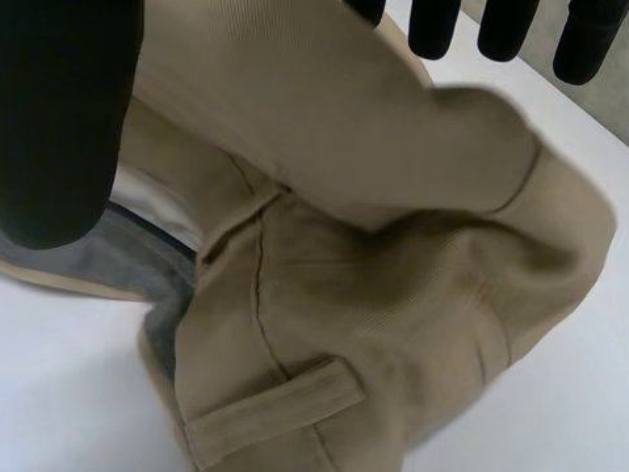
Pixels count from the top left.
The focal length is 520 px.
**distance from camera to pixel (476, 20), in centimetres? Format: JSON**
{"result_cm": 66.1}

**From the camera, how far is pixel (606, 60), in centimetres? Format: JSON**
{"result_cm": 56.1}

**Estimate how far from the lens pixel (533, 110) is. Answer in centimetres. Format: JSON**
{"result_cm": 55.4}

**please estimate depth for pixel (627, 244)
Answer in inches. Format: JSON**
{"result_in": 16.9}

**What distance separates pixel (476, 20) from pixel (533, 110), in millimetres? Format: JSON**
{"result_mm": 186}

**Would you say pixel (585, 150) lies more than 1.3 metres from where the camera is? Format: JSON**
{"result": false}

